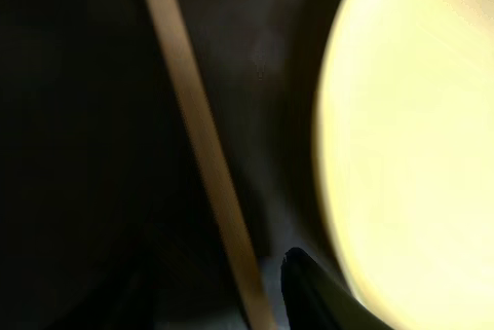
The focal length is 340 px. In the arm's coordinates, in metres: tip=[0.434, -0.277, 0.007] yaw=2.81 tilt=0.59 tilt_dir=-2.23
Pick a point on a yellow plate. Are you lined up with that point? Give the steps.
Yellow plate: at (431, 113)
Going straight down, the gripper lands at: (214, 259)
Gap right in the picture ≈ 0.077 m
Gap up in the picture ≈ 0.048 m
Picture right, in the arm's axes = (cos(yaw), sin(yaw)) = (cos(2.81), sin(2.81)) = (-0.946, 0.326)
Picture up, in the arm's axes = (-sin(yaw), cos(yaw)) = (-0.326, -0.946)
Move = gap right * picture right + gap up * picture up = 0.077 * (-0.946, 0.326) + 0.048 * (-0.326, -0.946) = (-0.088, -0.020) m
Goal = tip + move = (0.434, -0.277) + (-0.088, -0.020) = (0.346, -0.297) m
Length of the move = sqrt((-0.088)^2 + (-0.020)^2) = 0.090 m
Lined up (within 0.02 m)? 0.090 >= 0.02, so no
